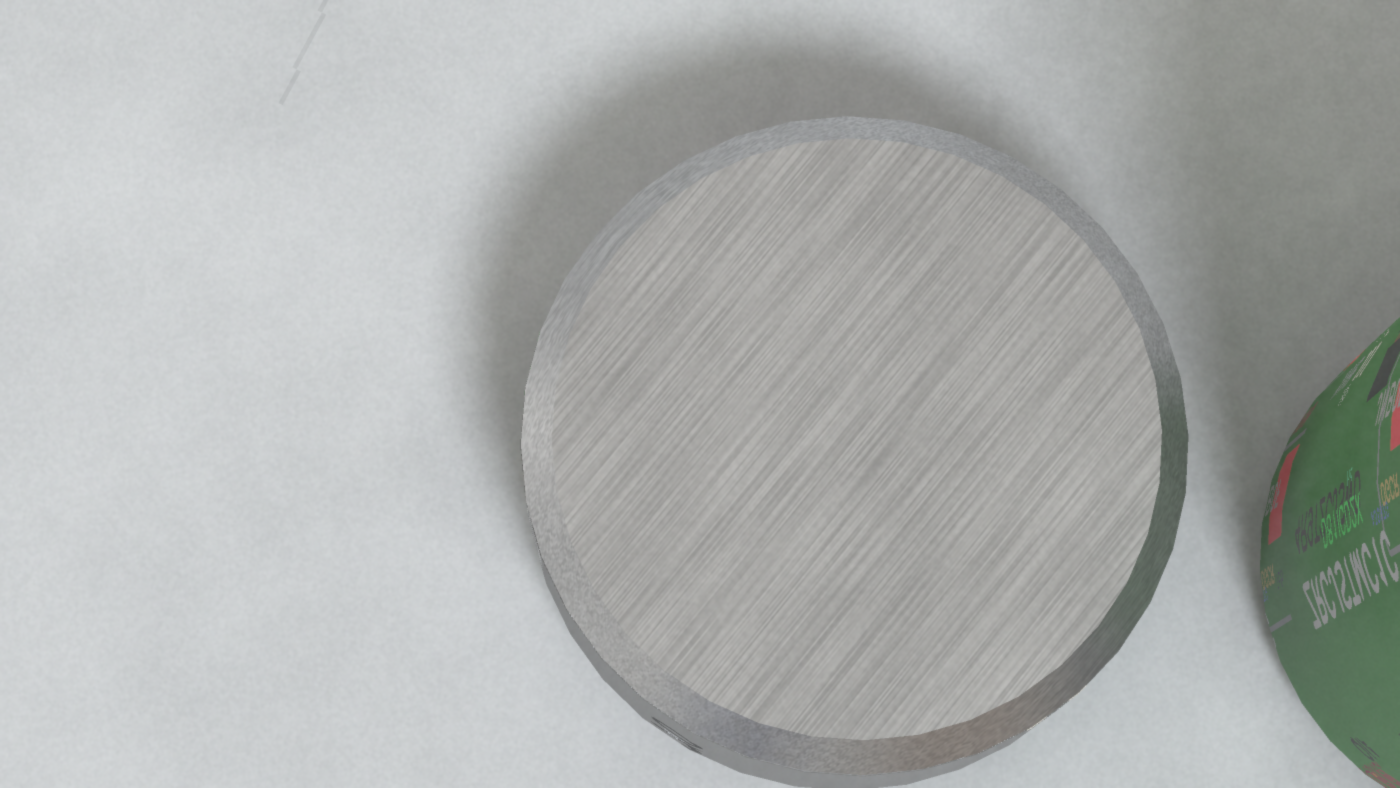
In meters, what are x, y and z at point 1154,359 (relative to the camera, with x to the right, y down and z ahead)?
(0.058, -0.004, 0.432)

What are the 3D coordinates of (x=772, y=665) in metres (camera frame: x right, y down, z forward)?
(0.009, 0.034, 0.423)

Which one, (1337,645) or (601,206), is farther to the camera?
(601,206)

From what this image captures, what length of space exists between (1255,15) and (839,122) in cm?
7.3

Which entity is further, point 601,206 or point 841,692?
point 601,206

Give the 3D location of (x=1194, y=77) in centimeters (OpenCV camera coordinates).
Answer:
(6.9, -4.4, 47.4)

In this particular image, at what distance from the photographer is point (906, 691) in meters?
0.422

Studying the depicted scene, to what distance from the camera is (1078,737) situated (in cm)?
45.7

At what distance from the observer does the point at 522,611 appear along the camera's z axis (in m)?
0.459

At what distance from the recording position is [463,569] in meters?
0.459

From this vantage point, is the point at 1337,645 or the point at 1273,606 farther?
the point at 1273,606

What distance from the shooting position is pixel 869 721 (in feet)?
1.383

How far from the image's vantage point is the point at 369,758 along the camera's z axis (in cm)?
45.4

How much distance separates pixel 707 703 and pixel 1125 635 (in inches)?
2.11

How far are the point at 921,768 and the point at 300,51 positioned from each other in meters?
0.135

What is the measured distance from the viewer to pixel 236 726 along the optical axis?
455 mm

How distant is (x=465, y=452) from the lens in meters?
0.462

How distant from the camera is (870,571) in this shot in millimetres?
425

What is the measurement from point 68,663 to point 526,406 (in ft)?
0.248

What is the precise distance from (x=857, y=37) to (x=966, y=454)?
75 millimetres

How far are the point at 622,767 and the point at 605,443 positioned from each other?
0.052 metres
